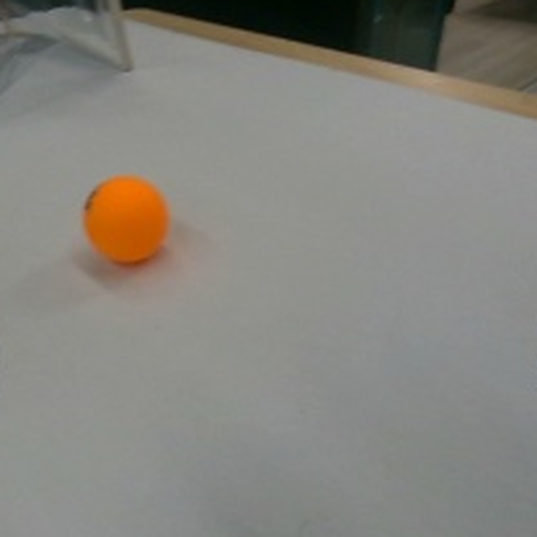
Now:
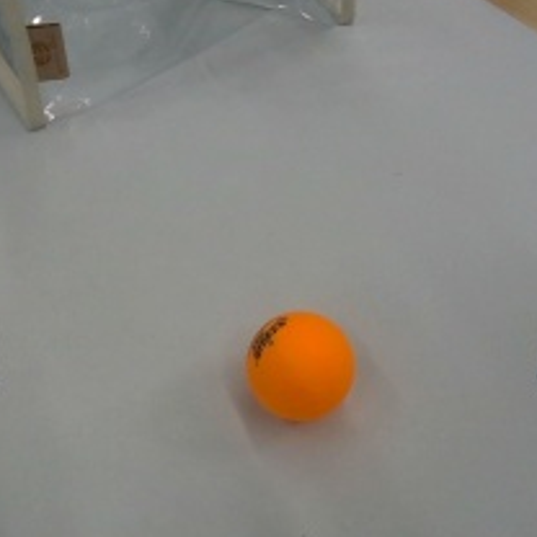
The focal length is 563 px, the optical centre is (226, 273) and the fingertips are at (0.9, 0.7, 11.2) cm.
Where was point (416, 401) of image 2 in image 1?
[226, 241]
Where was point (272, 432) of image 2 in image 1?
[117, 280]
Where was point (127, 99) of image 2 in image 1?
out of view
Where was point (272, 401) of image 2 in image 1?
[106, 245]
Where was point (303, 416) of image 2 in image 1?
[135, 255]
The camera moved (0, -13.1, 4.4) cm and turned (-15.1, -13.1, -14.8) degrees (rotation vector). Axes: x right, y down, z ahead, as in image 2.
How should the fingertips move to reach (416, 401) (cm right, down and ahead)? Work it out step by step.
Match in image 1: (226, 241)
Lens distortion: small
Without the rotation = (226, 241) rotated by (15.1, 13.1, 14.8) degrees = (389, 103)
Disparity in y = 103 - 401 = -298 px
Pixels from centre = 103 - 273 = -170 px
Depth = (focal length * move down - pixels from centre * move ahead) / disparity = (563 * (-13.1) - (-170) * 4.4) / (-298) = (-7375.3 - (-748)) / (-298) = -6627.3 / (-298) = 22.2 cm
Right of the camera = (x - centre x) * depth / focal length = (416 - 226) * 22.2 / 563 = 7.5 cm
Down from the camera = (y - centre y) * depth / focal length = (401 - 273) * 22.2 / 563 = 5.0 cm
From the fingertips = (right, down, depth) - fingertips = (7.5, 5.0, 22.2) - (0.9, 0.7, 11.2) = (6.6, 4.3, 11.0) cm
Between the fingers? no
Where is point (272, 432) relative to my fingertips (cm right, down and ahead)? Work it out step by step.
Match in image 1: (117, 280)
Lens distortion: small
Without the rotation = (117, 280) rotated by (15.1, 13.1, 14.8) degrees = (266, 119)
Disparity in y = 119 - 432 = -313 px
Pixels from centre = 119 - 273 = -154 px
Depth = (focal length * move down - pixels from centre * move ahead) / disparity = (563 * (-13.1) - (-154) * 4.4) / (-313) = (-7375.3 - (-677.6)) / (-313) = -6697.7 / (-313) = 21.4 cm
Right of the camera = (x - centre x) * depth / focal length = (272 - 226) * 21.4 / 563 = 1.7 cm
Down from the camera = (y - centre y) * depth / focal length = (432 - 273) * 21.4 / 563 = 6.0 cm
From the fingertips = (right, down, depth) - fingertips = (1.7, 6.0, 21.4) - (0.9, 0.7, 11.2) = (0.8, 5.3, 10.2) cm
Between the fingers? no
